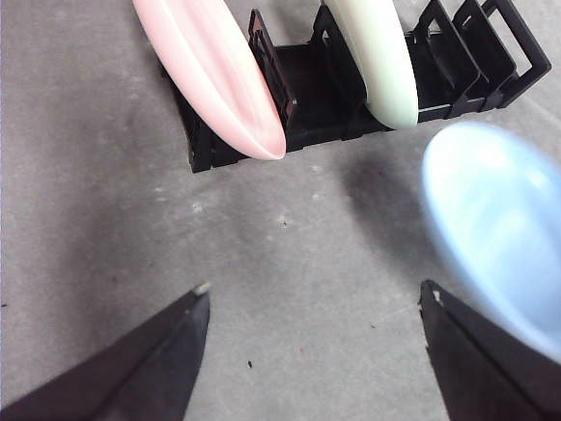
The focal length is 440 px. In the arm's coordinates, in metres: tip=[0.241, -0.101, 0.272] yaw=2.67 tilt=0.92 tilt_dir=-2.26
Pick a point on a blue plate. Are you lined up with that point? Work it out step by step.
Blue plate: pixel (518, 233)
Going straight down, the gripper lands at: (230, 392)
Offset right in the picture ≈ 0.229 m
Offset up in the picture ≈ 0.125 m
Picture right, in the arm's axes = (cos(yaw), sin(yaw)) = (cos(2.67), sin(2.67)) = (-0.891, 0.454)
Picture up, in the arm's axes = (-sin(yaw), cos(yaw)) = (-0.454, -0.891)
Move = offset right × picture right + offset up × picture up = 0.229 × (-0.891, 0.454) + 0.125 × (-0.454, -0.891) = (-0.261, -0.007) m
Goal = tip + move = (0.241, -0.101) + (-0.261, -0.007) = (-0.020, -0.108) m
Length of the move = √((-0.261)² + (-0.007)²) = 0.261 m
Lined up (within 0.02 m)? 0.261 ≥ 0.02, so no
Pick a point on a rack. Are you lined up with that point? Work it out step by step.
Rack: pixel (466, 73)
Going straight down, the gripper lands at: (230, 392)
Offset right in the picture ≈ 0.214 m
Offset up in the picture ≈ 0.308 m
Picture right, in the arm's axes = (cos(yaw), sin(yaw)) = (cos(2.67), sin(2.67)) = (-0.891, 0.454)
Picture up, in the arm's axes = (-sin(yaw), cos(yaw)) = (-0.454, -0.891)
Move = offset right × picture right + offset up × picture up = 0.214 × (-0.891, 0.454) + 0.308 × (-0.454, -0.891) = (-0.331, -0.177) m
Goal = tip + move = (0.241, -0.101) + (-0.331, -0.177) = (-0.090, -0.278) m
Length of the move = √((-0.331)² + (-0.177)²) = 0.375 m
Lined up (within 0.02 m)? 0.375 ≥ 0.02, so no
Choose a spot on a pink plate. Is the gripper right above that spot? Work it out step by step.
Pink plate: pixel (203, 69)
Going straight down, the gripper lands at: (230, 392)
Offset right in the picture ≈ -0.047 m
Offset up in the picture ≈ 0.158 m
Picture right, in the arm's axes = (cos(yaw), sin(yaw)) = (cos(2.67), sin(2.67)) = (-0.891, 0.454)
Picture up, in the arm's axes = (-sin(yaw), cos(yaw)) = (-0.454, -0.891)
Move = offset right × picture right + offset up × picture up = -0.047 × (-0.891, 0.454) + 0.158 × (-0.454, -0.891) = (-0.030, -0.162) m
Goal = tip + move = (0.241, -0.101) + (-0.030, -0.162) = (0.211, -0.263) m
Length of the move = √((-0.030)² + (-0.162)²) = 0.165 m
Lined up (within 0.02 m)? 0.165 ≥ 0.02, so no
